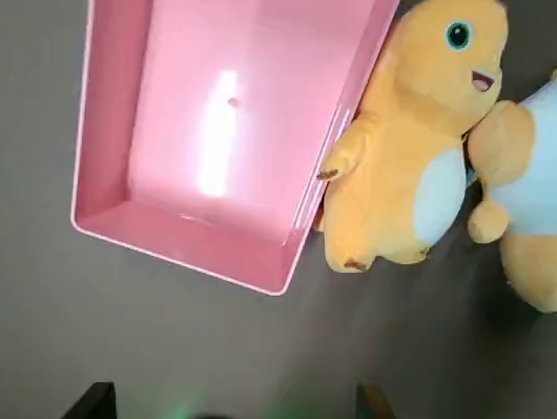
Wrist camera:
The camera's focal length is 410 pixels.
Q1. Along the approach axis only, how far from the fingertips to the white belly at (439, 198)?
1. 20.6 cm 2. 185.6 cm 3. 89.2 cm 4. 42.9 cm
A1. 1.

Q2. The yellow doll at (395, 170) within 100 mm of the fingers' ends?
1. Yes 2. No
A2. 2.

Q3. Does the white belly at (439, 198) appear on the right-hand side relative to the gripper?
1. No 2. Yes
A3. 2.

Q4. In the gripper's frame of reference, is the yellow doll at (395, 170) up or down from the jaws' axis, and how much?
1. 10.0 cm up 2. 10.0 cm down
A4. 1.

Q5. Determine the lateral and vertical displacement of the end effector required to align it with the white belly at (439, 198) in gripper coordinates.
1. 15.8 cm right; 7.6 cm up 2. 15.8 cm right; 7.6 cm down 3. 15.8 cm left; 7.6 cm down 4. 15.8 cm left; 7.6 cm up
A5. 1.

